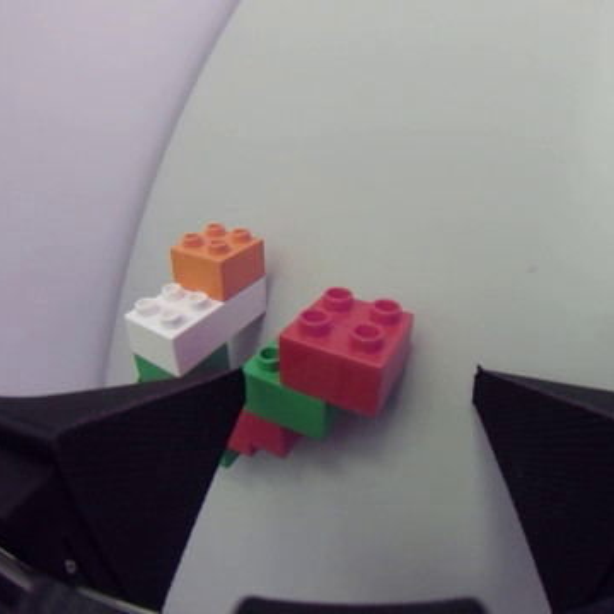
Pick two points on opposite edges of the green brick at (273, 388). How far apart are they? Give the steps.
Actual size ≈ 3.3 cm
Edge pixels: (249, 361), (316, 437)
Size in the image = √((316 - 249)² + (437 - 361)²) = 101 px
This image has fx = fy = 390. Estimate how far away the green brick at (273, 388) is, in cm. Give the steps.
Distance from the camera = focal length × actual size / size in the image = 390 × 3.3 / 101 = 12.7 cm
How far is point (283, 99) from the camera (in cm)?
21.7
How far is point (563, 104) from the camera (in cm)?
11.1
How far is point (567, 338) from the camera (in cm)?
10.1
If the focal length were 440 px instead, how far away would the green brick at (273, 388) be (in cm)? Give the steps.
Distance from the camera = focal length × actual size / size in the image = 440 × 3.3 / 101 = 14.4 cm
